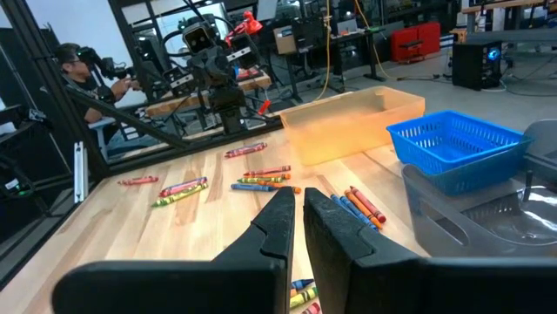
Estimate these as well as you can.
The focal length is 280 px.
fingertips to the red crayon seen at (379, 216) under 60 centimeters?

Yes

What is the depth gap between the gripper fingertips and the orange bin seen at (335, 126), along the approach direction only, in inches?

Roughly 15.1 inches

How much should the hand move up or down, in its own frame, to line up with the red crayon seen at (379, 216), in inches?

Down by 5.3 inches

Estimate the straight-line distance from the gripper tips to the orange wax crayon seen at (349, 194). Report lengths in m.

Roughly 0.306 meters

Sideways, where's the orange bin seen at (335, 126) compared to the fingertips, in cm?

Right by 8.9 centimeters

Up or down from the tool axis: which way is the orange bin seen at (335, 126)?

Down

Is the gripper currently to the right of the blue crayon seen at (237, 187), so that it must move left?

Yes

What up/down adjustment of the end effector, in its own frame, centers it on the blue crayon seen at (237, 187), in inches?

Down by 6.9 inches

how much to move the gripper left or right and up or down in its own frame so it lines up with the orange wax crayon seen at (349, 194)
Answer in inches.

Right by 3.5 inches; down by 5.4 inches

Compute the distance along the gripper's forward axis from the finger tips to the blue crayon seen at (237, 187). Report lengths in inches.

Roughly 14.1 inches

